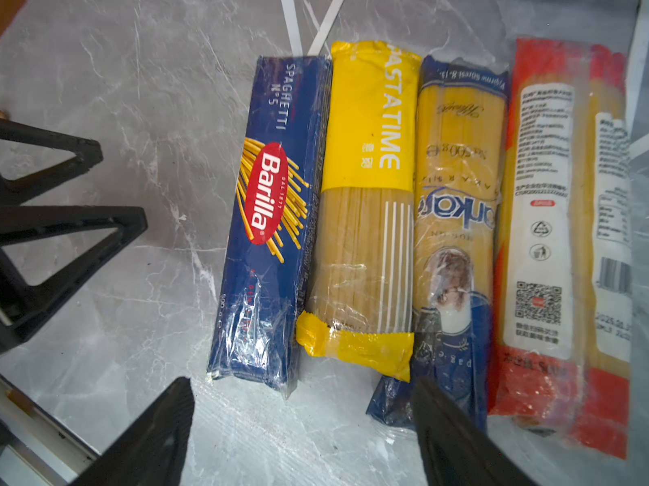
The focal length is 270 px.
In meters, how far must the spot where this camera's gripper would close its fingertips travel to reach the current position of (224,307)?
0.12

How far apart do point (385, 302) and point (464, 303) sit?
5.3 centimetres

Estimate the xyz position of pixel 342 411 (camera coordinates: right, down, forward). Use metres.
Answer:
(0.013, 0.121, 0.215)

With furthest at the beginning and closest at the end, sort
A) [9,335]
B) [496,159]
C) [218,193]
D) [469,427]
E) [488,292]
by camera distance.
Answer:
[218,193]
[496,159]
[488,292]
[9,335]
[469,427]

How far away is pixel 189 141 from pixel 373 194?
0.690ft

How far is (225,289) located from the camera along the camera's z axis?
7.98 inches

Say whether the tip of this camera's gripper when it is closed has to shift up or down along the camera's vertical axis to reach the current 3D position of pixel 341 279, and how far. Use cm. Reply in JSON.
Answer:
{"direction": "up", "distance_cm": 2.4}

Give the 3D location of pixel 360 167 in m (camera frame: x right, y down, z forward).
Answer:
(0.028, -0.057, 0.222)

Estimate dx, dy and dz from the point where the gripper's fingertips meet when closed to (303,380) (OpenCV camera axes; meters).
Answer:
(-0.012, 0.055, 0.126)

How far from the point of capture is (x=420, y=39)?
0.944 ft

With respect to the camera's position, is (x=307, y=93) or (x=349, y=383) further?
(x=307, y=93)

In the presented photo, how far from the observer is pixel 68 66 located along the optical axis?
1.079 ft

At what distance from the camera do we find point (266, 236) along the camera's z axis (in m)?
0.21

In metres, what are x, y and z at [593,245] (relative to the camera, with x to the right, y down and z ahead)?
(0.179, 0.001, 0.195)

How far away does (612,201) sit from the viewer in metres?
0.20

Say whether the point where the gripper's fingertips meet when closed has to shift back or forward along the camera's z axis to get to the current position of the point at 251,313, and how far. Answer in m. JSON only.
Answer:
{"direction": "forward", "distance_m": 0.098}

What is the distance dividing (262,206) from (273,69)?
0.437 feet

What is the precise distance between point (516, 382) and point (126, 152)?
0.40 m

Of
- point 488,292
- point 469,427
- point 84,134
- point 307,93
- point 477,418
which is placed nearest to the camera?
point 469,427

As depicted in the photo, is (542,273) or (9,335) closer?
(9,335)

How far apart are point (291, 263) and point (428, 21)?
28.4 cm

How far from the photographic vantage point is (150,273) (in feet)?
0.83

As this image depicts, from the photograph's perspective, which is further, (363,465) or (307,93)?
(307,93)

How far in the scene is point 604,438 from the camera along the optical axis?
6.93 inches

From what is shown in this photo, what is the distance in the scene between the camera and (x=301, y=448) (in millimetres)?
210

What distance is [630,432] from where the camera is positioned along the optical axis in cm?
18.0

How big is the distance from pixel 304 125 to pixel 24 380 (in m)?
0.34
